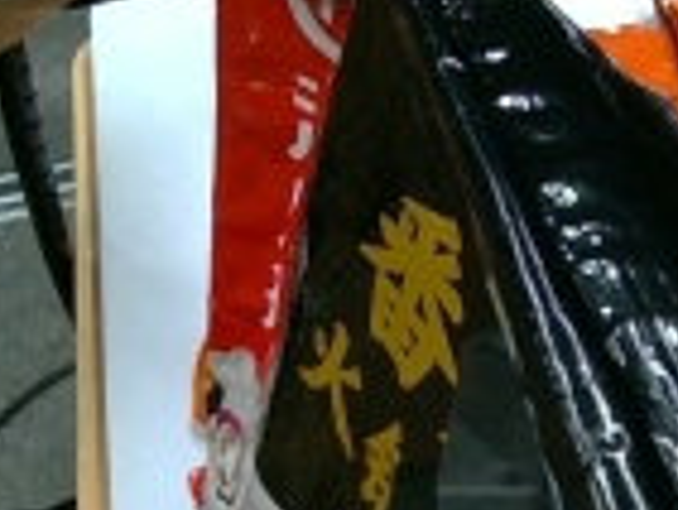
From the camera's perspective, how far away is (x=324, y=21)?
15.5cm

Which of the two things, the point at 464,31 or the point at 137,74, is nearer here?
the point at 464,31

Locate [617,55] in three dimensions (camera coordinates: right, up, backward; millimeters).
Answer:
(102, 74, -378)

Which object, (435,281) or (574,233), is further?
(435,281)

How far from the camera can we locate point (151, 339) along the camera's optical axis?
36.2 cm

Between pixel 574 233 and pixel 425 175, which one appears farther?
pixel 425 175

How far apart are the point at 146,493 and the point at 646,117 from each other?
0.857 feet

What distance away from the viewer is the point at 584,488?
0.238 ft

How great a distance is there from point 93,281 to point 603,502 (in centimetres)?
33.1

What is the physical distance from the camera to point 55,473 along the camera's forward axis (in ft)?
3.701

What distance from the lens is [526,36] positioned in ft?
0.316

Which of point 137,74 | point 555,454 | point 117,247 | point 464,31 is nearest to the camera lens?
point 555,454

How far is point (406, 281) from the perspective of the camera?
0.121 m

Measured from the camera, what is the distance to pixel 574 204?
85 millimetres

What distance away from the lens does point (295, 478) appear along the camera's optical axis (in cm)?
17.8

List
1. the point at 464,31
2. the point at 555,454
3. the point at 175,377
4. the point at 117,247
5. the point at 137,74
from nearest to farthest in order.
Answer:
the point at 555,454, the point at 464,31, the point at 175,377, the point at 117,247, the point at 137,74

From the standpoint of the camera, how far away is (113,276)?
15.18 inches

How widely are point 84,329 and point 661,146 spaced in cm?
31.0

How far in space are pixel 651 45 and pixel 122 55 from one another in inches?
8.52

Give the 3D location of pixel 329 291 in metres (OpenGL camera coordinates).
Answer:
(-0.001, -0.005, -0.152)

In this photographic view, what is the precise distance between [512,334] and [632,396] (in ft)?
0.037

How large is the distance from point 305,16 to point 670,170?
0.273ft

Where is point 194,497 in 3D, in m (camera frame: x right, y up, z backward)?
(-0.041, -0.071, -0.317)
